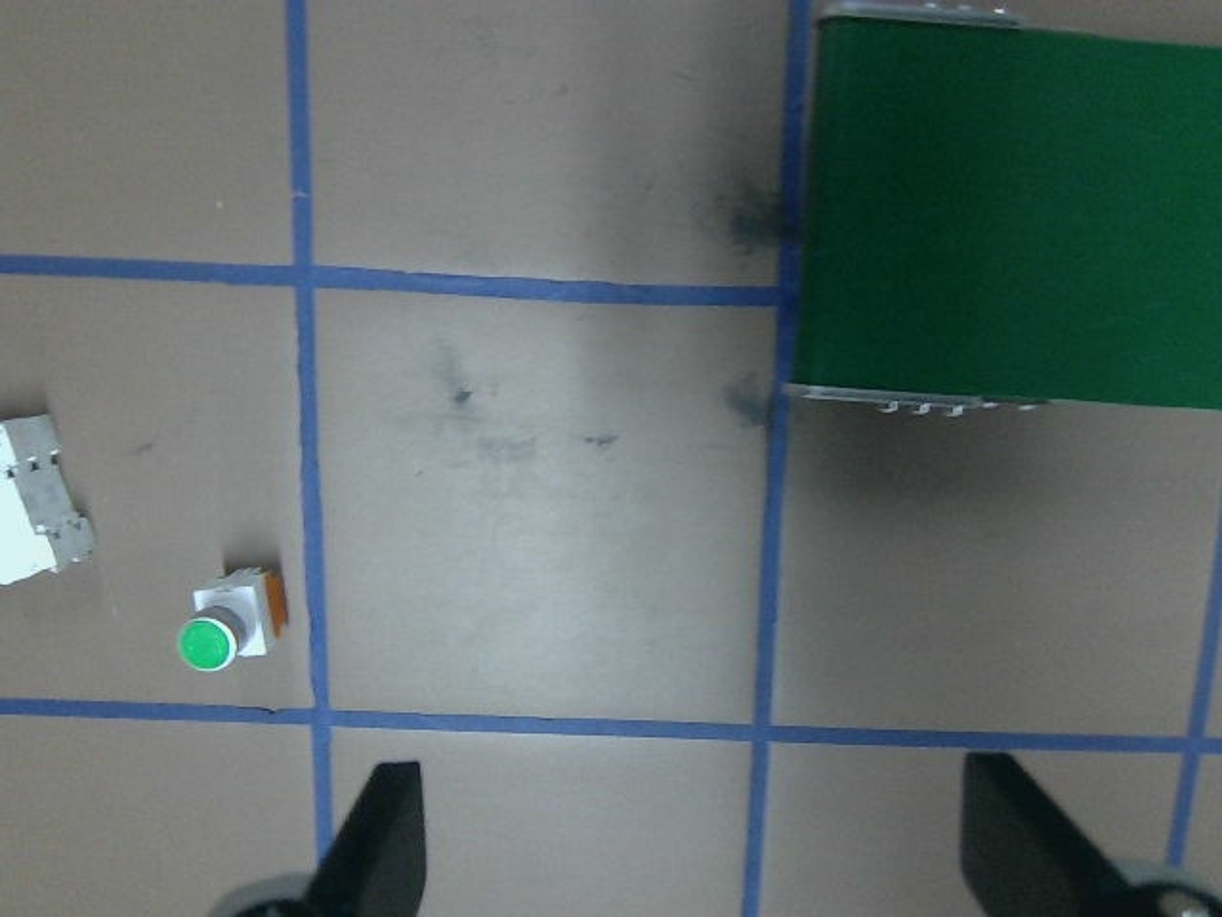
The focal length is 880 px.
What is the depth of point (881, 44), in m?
0.360
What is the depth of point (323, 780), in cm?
49.2
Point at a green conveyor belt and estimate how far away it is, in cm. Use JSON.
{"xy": [1011, 211], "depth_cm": 37.2}
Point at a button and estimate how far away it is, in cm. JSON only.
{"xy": [230, 621], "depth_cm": 42.2}
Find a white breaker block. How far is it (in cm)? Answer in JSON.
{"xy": [37, 522], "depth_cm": 43.4}
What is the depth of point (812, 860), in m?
0.501
